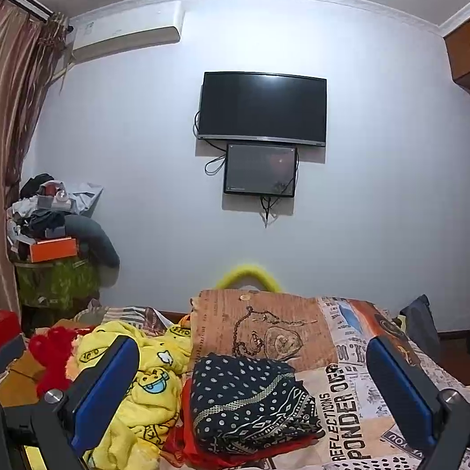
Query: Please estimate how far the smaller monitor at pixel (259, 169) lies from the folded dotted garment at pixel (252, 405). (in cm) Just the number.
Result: 127.5
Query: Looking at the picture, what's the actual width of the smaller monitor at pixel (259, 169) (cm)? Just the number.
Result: 39.9
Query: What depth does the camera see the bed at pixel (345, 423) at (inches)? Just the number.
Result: 16.7
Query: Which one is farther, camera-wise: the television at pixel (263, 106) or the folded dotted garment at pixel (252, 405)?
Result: television
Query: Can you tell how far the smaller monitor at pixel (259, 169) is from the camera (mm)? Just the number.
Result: 1450
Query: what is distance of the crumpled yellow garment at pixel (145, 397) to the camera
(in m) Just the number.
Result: 0.458
